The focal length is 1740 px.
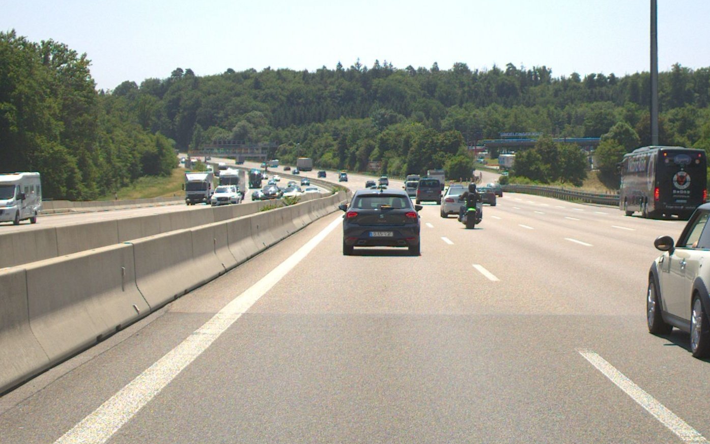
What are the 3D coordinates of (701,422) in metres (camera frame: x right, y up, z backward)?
(2.28, -1.31, -11.44)

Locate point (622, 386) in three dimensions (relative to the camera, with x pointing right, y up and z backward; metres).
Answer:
(2.07, -1.26, -13.48)

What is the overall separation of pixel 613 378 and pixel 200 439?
4413 mm

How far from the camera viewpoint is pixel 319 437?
10.7 m

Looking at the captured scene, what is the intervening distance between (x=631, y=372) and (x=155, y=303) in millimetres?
7108

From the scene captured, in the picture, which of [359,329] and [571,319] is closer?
[359,329]

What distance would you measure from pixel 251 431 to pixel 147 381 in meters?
2.75

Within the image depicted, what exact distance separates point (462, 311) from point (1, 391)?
994cm

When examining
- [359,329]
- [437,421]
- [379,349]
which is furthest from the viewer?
[359,329]

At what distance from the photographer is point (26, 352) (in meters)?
13.2

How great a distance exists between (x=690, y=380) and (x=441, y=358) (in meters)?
2.49

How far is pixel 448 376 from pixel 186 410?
291 centimetres

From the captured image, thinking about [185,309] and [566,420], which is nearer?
[566,420]

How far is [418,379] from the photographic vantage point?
13982mm

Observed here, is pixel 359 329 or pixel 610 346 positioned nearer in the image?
pixel 610 346

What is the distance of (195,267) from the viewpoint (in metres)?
24.5

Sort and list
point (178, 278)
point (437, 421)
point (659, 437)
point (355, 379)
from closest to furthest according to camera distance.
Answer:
point (659, 437) < point (437, 421) < point (355, 379) < point (178, 278)

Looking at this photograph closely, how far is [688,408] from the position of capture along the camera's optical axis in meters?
12.2

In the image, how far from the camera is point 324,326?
18994 mm

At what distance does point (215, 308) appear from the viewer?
21.4 metres

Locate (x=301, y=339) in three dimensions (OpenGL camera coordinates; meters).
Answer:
(-0.53, -1.16, -17.40)

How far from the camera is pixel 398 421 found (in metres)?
11.5

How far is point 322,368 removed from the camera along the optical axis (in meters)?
14.7
